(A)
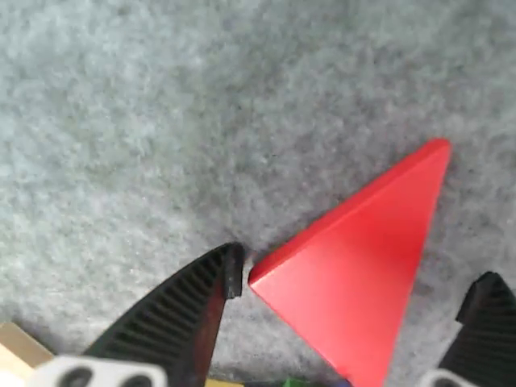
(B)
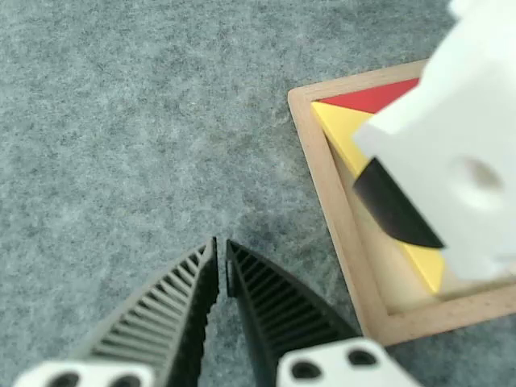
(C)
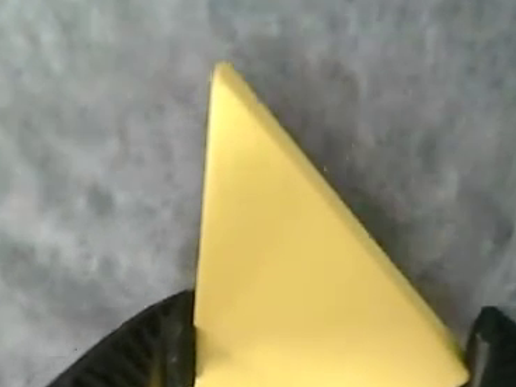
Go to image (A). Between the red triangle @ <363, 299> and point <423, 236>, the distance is 2.5 cm.
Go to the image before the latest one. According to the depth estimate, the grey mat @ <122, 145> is 19.5 cm from the camera.
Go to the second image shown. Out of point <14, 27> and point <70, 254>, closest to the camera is point <70, 254>.
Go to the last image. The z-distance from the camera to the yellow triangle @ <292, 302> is 10.7 cm.
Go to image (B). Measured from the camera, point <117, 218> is 18.5 cm away.
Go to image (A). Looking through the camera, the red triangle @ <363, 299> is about 10.4 cm away.
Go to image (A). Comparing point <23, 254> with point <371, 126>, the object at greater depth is point <23, 254>.
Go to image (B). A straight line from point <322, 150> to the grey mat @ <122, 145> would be 10.5 cm long.
